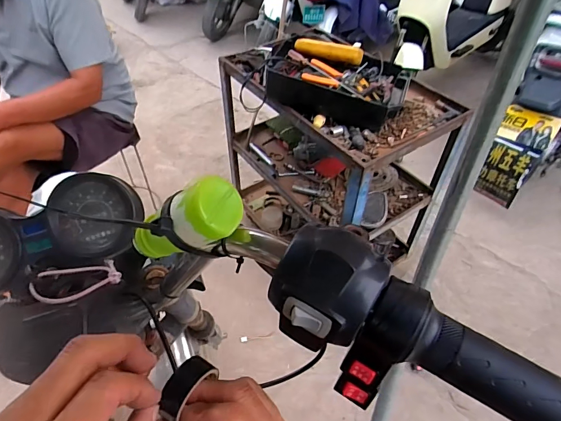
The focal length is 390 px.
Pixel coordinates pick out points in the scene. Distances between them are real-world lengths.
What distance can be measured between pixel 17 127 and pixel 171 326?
721 millimetres

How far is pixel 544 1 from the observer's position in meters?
0.261

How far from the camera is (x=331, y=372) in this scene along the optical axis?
1143 mm

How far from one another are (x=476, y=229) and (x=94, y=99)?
1468mm

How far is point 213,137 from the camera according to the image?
216.2 centimetres

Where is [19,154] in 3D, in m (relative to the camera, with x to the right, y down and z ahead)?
(-0.712, -0.153, 1.032)

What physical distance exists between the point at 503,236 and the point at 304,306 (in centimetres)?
156.1

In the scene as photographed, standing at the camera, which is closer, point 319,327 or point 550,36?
point 319,327

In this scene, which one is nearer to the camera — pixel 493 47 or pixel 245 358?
pixel 245 358

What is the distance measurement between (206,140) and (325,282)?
2032 millimetres

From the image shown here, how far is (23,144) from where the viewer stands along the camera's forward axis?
101.1cm

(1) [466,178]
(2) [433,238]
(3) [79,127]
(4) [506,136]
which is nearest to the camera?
(1) [466,178]

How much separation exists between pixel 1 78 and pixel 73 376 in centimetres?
128.8

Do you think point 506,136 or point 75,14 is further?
point 506,136

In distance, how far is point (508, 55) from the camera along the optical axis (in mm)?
284

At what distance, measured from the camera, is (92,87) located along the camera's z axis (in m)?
1.063

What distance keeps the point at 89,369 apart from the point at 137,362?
0.034 meters

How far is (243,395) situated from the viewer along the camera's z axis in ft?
0.852

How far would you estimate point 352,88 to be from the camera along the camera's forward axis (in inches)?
37.26

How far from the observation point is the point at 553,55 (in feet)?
4.527

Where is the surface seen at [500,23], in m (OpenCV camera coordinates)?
(1.142, -0.969, 2.042)

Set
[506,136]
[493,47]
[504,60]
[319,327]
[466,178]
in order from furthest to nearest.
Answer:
[493,47] → [506,136] → [466,178] → [504,60] → [319,327]

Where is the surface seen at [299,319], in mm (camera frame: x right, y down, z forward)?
(11, 62, 220)
